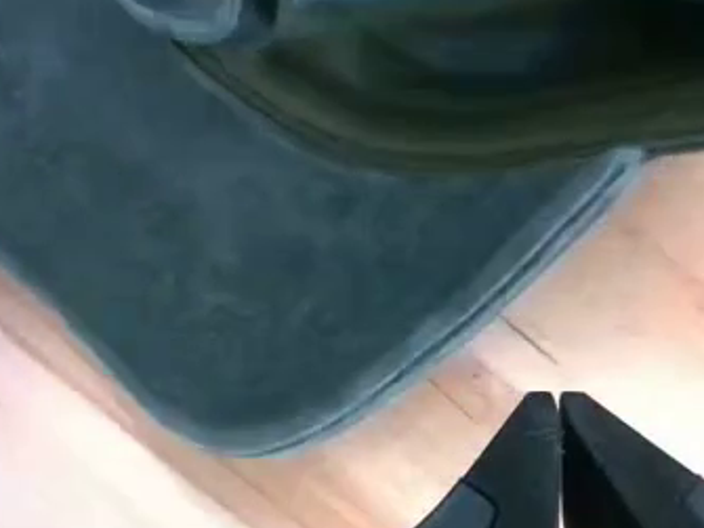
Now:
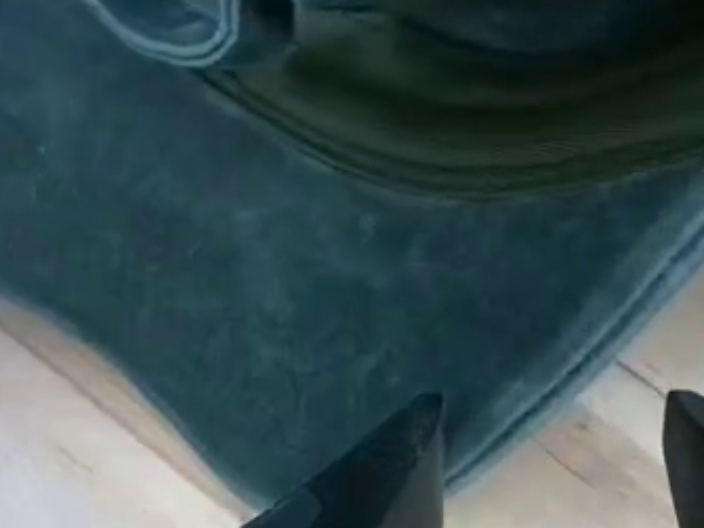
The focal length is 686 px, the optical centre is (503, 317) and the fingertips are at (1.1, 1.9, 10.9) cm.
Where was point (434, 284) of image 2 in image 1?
[369, 243]
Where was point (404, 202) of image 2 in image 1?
[352, 175]
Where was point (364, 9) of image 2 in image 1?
[342, 19]
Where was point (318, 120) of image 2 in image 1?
[284, 102]
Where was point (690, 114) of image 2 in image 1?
[584, 129]
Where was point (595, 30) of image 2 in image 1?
[516, 62]
